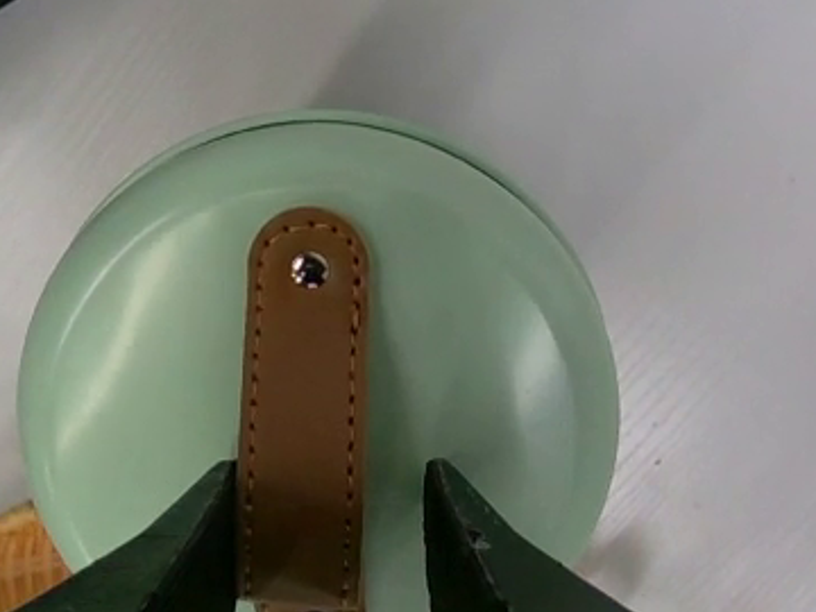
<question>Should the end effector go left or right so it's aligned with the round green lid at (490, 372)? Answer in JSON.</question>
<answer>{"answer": "right"}</answer>
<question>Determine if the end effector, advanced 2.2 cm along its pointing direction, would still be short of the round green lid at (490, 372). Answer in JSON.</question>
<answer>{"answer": false}</answer>
